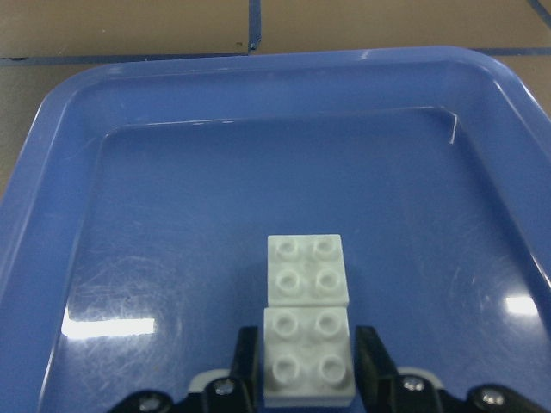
1. Quick one: in the image, is the block at [306, 277] down or up from the tray at [159, 171]?
down
2. Find the block at [306, 277] in the image. Is the tray at [159, 171] to the right or left of it?
left
3. So the gripper opens to 6 cm. Is the block at [306, 277] narrow enough for it?
yes
